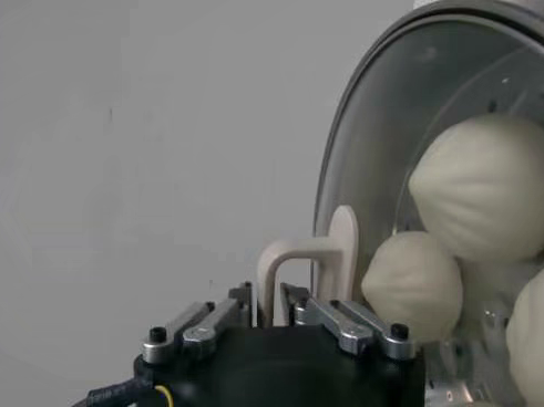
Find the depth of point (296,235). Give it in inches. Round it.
20 inches
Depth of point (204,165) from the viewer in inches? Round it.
19 inches
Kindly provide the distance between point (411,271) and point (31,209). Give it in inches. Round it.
19 inches
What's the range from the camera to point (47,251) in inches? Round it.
19 inches
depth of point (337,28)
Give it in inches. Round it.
19 inches
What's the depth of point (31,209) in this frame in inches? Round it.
18 inches
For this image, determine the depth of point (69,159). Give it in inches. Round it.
18 inches
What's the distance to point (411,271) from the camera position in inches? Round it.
9 inches
